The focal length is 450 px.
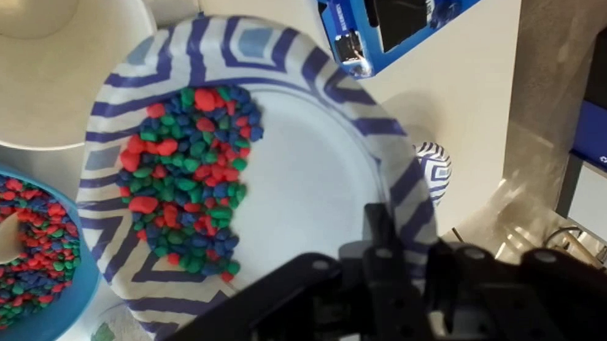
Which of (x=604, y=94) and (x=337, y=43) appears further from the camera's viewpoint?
(x=604, y=94)

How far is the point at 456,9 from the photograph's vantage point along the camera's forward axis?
0.393 meters

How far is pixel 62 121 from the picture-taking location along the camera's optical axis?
0.710 ft

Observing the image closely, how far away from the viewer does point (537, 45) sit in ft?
6.190

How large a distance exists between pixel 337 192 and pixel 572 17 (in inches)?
84.26

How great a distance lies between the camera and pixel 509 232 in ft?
9.418

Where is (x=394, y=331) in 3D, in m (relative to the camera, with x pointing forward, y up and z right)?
(0.085, -0.031, 0.018)

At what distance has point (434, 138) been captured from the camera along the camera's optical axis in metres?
0.544

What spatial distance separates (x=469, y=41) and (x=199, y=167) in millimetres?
380

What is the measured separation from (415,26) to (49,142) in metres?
0.291

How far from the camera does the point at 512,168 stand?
2.414 meters

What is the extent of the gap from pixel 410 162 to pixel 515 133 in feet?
7.597

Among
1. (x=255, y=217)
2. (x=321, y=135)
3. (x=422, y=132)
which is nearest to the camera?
(x=321, y=135)

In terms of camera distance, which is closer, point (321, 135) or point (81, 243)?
point (321, 135)

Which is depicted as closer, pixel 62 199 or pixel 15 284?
pixel 62 199

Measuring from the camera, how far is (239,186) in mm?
215

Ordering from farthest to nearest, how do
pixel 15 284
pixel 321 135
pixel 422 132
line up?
1. pixel 422 132
2. pixel 15 284
3. pixel 321 135

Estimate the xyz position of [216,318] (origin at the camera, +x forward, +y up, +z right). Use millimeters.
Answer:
(97, -32, -19)

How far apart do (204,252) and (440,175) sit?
1.277 feet

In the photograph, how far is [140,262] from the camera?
0.661 feet

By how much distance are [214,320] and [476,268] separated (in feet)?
0.226

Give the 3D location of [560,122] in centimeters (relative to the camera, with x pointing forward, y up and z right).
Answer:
(237.4, 25.3, 135.0)

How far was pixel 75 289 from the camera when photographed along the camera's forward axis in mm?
323
